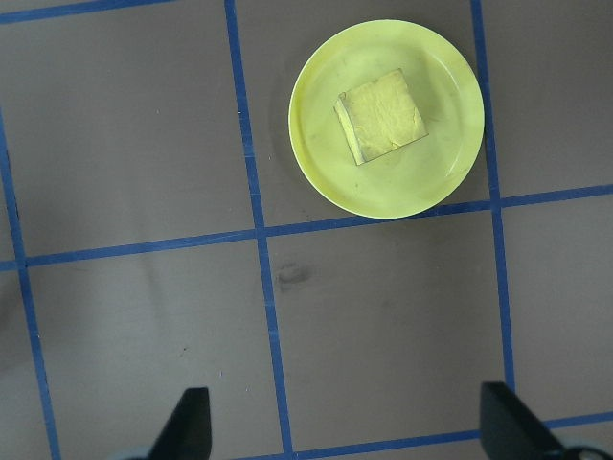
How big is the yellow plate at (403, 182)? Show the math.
Real size ≈ 18.5 cm
Edges: (385, 20), (385, 218)
Size in pixels = 218 − 20 = 198 px
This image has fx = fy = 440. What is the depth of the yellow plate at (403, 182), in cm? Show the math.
Distance from the camera = focal length × real size ÷ size in pixels = 440 × 18.5 ÷ 198 = 41.1 cm
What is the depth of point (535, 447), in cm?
10.9
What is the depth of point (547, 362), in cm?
46.1
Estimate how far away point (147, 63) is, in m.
0.430
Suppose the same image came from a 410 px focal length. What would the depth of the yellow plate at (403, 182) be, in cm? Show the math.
Distance from the camera = focal length × real size ÷ size in pixels = 410 × 18.5 ÷ 198 = 38.3 cm
